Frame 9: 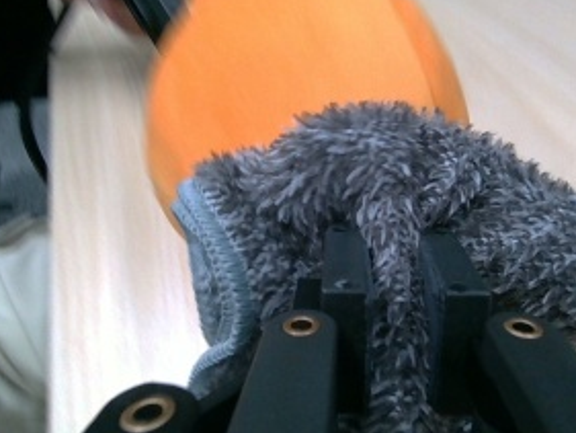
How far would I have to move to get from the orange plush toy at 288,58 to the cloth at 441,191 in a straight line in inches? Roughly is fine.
Just about 3 in.
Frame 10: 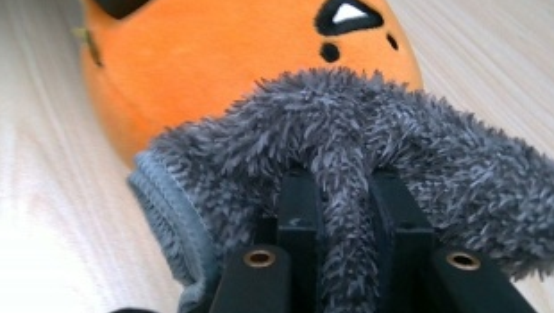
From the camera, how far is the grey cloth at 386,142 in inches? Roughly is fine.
About 4 in from the camera.
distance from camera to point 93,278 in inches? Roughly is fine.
Roughly 6 in.
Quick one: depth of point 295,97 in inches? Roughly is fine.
Maybe 4 in.
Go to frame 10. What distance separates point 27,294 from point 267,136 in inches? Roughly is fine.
I'd say 5 in.
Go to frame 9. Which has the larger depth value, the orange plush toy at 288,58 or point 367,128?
My answer is the orange plush toy at 288,58.
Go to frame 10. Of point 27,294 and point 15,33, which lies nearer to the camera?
Point 27,294, it seems.
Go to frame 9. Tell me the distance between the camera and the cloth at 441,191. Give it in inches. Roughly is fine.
That's 4 in.
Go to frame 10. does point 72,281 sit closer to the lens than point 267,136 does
Nope.
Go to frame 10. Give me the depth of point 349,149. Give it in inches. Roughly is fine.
Looks like 4 in.
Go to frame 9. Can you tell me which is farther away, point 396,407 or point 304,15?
Point 304,15, it's more distant.
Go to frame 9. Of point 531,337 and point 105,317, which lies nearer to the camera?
Pretty sure it's point 531,337.
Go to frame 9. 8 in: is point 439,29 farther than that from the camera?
Yep.
